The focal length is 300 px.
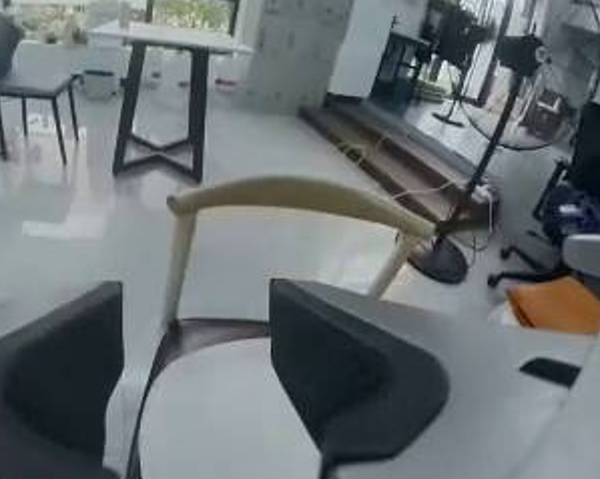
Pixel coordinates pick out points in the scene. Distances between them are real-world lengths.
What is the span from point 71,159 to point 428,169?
3.41 metres

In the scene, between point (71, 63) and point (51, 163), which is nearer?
point (51, 163)

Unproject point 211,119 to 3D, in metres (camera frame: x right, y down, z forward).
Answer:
(-0.999, -1.389, 3.304)

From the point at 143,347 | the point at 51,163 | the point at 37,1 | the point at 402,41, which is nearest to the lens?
the point at 143,347

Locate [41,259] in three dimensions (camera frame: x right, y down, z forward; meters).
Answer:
(-1.271, 0.198, 1.248)

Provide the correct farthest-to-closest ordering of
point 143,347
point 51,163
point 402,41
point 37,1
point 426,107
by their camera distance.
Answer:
1. point 426,107
2. point 402,41
3. point 37,1
4. point 51,163
5. point 143,347

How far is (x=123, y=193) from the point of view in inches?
72.25

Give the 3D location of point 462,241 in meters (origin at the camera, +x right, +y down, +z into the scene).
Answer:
(1.419, 0.076, 2.781)

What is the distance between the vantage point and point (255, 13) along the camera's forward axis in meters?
3.14

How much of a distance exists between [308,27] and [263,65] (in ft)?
2.63

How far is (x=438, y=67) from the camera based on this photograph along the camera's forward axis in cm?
662.1

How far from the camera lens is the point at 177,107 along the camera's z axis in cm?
325.8

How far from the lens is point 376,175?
321.6 cm

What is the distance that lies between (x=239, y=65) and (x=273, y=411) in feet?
13.22

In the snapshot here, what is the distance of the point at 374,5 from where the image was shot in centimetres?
370.0

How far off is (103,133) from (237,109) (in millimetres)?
1970

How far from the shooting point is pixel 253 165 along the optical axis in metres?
2.73

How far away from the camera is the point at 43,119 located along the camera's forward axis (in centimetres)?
210.6

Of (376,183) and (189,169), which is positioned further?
(376,183)

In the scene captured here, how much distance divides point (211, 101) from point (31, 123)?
7.710 ft

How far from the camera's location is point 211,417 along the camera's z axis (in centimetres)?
56.5

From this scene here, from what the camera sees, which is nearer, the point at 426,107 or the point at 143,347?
the point at 143,347

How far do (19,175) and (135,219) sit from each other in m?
0.97
